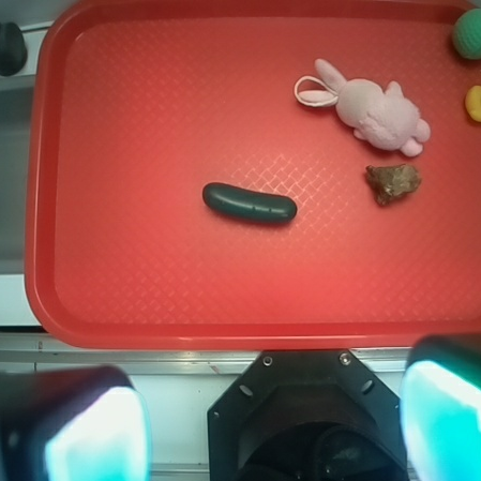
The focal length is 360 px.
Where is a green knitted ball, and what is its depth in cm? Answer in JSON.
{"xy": [478, 32], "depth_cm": 27.4}
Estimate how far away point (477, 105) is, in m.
0.288
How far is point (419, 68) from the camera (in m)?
0.303
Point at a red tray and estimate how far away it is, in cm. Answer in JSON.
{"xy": [113, 289], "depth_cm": 28.5}
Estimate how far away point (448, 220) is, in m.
0.295
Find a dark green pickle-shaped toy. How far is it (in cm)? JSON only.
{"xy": [250, 204], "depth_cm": 27.1}
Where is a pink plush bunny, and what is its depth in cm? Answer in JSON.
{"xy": [376, 109], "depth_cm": 26.7}
